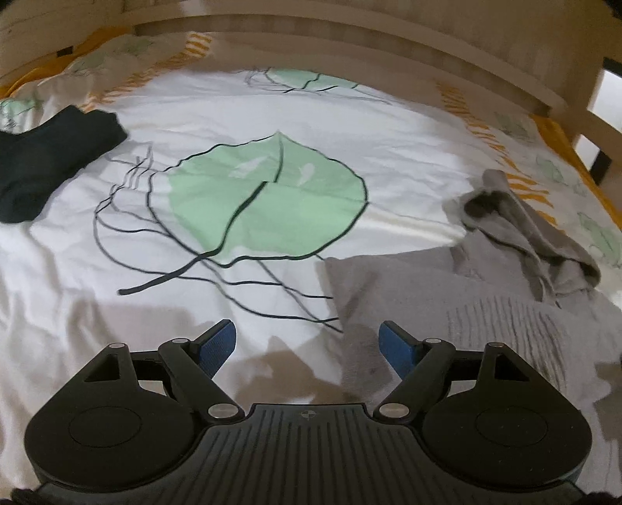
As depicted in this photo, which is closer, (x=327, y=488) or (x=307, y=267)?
(x=327, y=488)

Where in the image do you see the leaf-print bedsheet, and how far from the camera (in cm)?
(186, 116), 39.0 cm

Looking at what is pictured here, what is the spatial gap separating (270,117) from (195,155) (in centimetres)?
14.5

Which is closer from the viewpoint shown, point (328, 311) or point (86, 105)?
point (328, 311)

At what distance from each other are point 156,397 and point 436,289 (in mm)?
208

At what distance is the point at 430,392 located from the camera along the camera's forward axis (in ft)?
0.221

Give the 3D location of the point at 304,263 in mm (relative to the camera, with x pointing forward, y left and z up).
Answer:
(229, 2, -2)

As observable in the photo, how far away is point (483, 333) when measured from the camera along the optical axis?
7.45 inches

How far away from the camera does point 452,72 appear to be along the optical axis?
2.612 feet

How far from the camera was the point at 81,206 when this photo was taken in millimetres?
231

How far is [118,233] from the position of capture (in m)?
0.216

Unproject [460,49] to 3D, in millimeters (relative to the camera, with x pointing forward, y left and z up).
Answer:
(706, -533, 736)

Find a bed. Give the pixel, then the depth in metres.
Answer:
(97, 310), 0.168 metres

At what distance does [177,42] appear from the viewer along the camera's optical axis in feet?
2.284

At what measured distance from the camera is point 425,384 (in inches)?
2.78

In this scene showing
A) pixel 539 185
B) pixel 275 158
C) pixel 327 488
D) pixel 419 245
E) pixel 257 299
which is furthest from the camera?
pixel 539 185

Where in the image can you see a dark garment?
[42,155]

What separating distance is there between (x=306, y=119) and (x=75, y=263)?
1.250ft

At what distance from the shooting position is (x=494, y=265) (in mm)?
237

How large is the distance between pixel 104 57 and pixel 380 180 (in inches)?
33.96
